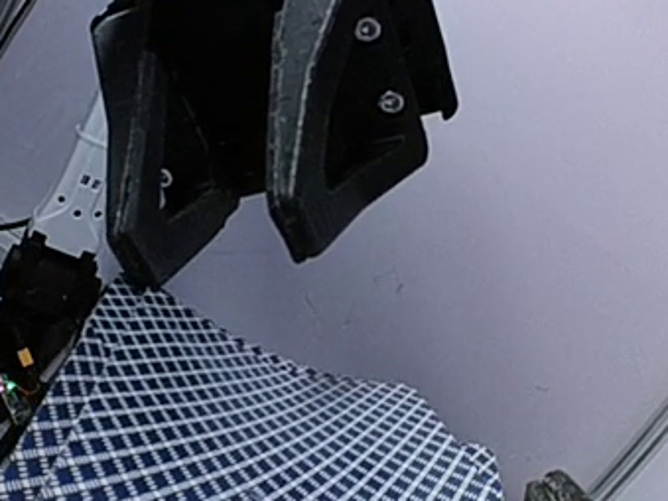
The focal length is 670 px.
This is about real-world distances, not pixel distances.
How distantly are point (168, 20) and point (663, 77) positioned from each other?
71.9 centimetres

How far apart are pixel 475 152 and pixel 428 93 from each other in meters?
0.584

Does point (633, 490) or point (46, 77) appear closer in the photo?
point (46, 77)

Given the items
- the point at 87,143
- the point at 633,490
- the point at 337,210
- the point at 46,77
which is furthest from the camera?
the point at 633,490

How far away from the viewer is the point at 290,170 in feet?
0.395

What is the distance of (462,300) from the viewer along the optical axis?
82.0 cm

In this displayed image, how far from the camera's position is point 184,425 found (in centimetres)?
9.5

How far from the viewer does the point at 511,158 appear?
29.88 inches

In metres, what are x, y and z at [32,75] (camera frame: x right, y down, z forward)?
(-0.368, -0.204, 0.740)

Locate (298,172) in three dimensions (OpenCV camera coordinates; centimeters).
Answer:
(-0.6, -1.4, 12.2)

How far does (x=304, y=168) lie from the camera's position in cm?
12.4

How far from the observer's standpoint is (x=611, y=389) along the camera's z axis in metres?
0.860

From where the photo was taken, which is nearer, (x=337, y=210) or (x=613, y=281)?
(x=337, y=210)

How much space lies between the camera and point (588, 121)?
29.18 inches

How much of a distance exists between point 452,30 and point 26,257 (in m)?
0.502

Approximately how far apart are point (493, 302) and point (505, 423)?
0.605ft

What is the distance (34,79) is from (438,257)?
21.12 inches

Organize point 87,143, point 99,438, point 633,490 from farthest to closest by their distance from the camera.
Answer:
point 633,490 > point 87,143 > point 99,438

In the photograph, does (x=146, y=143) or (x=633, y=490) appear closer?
(x=146, y=143)

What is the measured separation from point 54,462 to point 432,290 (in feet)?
2.492

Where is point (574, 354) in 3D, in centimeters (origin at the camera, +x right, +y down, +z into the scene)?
(31.4, 14.1, 84.2)

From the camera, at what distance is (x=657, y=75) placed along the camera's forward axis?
72.0 cm

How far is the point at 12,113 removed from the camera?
0.756 metres
